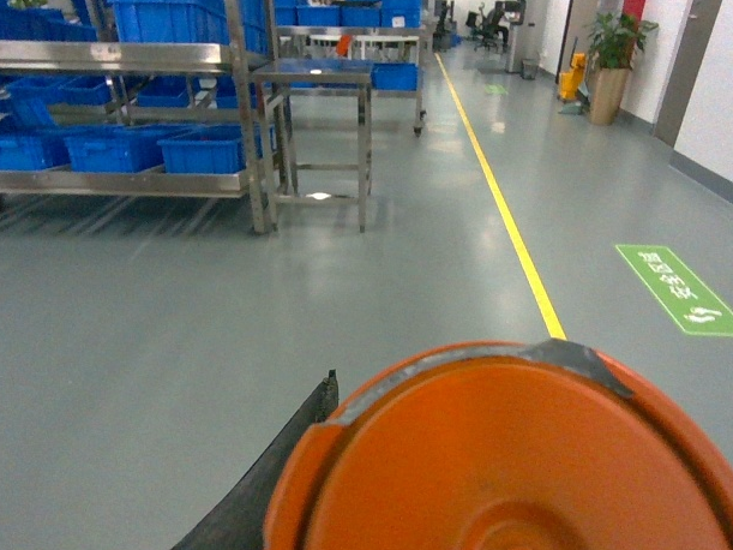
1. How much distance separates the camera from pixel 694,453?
7.5 centimeters, roughly.
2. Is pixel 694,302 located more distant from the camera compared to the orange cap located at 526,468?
Yes.
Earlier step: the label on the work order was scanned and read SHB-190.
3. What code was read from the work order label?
SHB-190
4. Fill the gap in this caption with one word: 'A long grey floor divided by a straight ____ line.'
Yellow
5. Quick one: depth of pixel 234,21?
Close to 203.9 centimeters.
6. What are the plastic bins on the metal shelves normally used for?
They are used for storing and carrying parts or goods.
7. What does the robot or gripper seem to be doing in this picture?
Holding or carrying a round object
